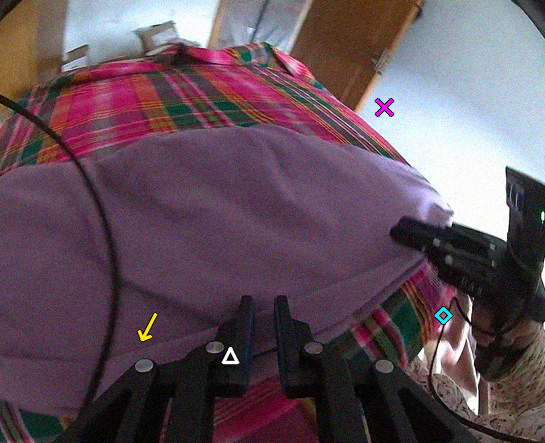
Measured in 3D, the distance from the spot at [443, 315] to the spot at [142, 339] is 11.3 inches.
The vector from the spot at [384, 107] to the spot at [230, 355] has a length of 68.2 inches.
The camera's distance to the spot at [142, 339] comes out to 3.9 inches.
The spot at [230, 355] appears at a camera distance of 2.8 inches.
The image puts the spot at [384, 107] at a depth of 52.8 inches.
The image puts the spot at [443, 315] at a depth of 7.6 inches.
